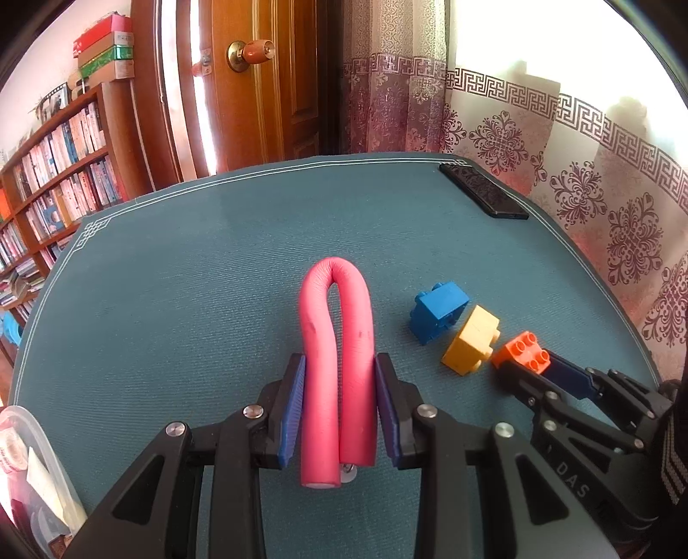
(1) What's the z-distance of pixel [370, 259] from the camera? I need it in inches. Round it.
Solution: 9 in
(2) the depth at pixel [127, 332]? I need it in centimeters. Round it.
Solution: 17 cm
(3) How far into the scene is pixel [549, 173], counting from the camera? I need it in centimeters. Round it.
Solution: 27 cm
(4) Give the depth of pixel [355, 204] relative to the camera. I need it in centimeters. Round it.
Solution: 29 cm
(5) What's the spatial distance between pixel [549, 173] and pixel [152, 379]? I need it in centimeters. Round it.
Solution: 52 cm
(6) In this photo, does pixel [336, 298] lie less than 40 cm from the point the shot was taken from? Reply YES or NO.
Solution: YES
